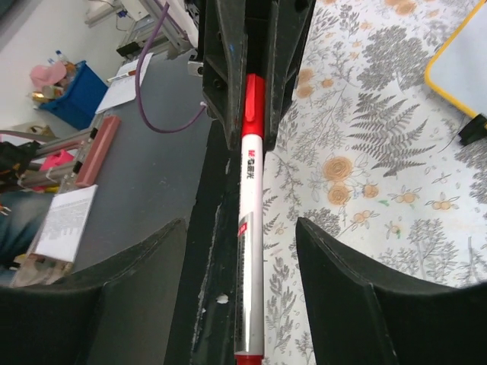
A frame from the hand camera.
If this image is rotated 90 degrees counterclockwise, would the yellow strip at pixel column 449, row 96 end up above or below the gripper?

above

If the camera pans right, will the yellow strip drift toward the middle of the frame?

yes

